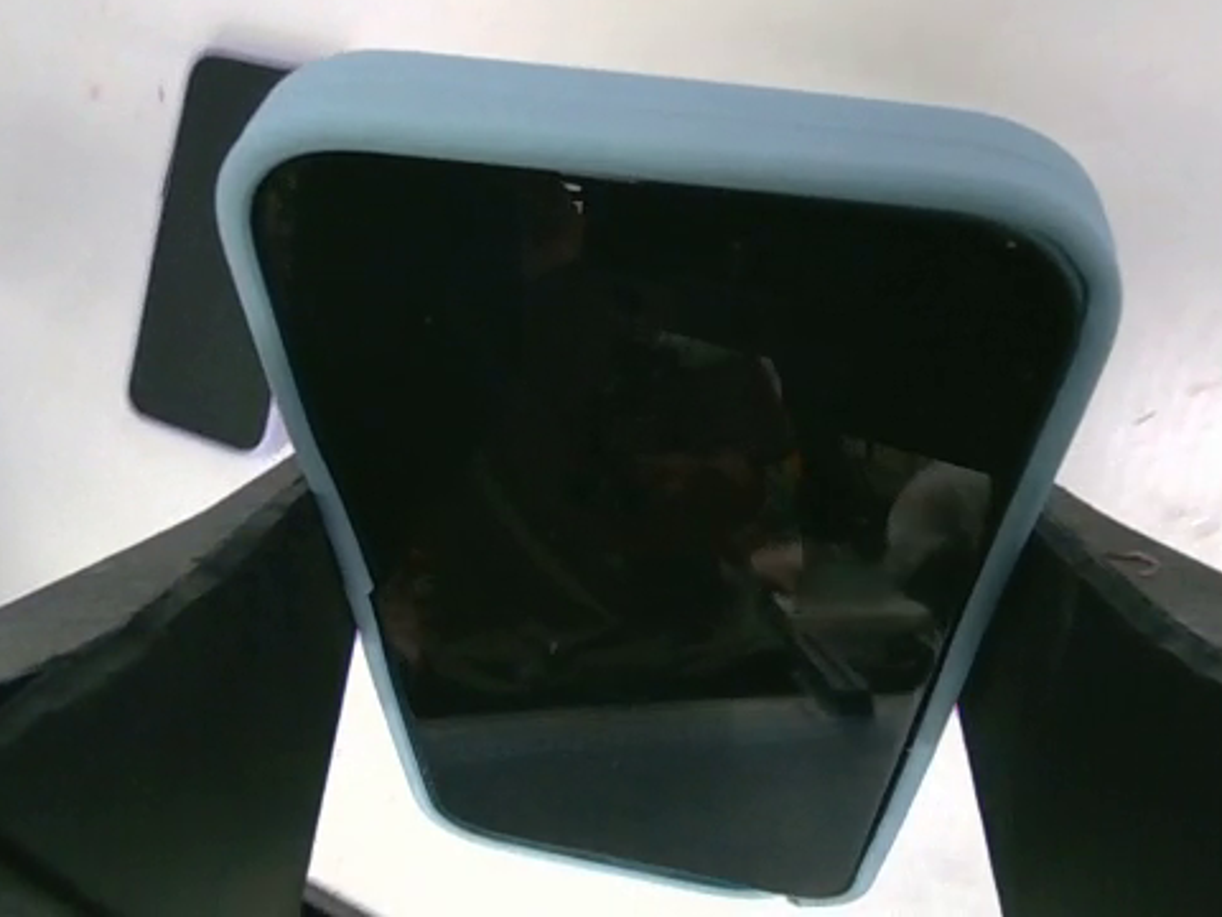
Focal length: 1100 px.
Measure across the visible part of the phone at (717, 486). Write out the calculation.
True span ≈ 7.2 cm
Opposite edges: (294, 438), (1032, 522)
Span in the image = sqrt((1032 - 294)^2 + (522 - 438)^2) = 743 px
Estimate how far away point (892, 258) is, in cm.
8.6
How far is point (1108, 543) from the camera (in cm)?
10.1
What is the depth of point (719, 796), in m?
0.145
